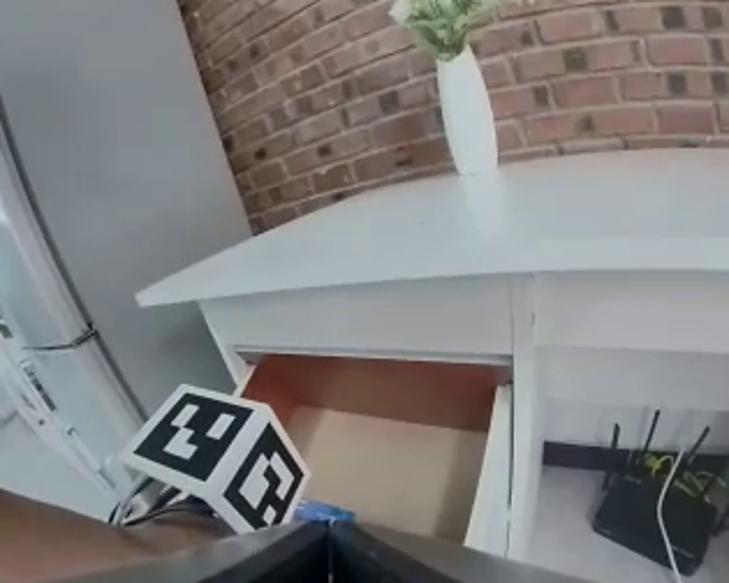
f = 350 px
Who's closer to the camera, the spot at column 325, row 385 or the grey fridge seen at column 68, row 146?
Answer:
The spot at column 325, row 385.
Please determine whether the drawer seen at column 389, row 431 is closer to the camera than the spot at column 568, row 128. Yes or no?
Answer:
Yes.
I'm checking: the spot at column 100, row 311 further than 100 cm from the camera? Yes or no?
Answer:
No.
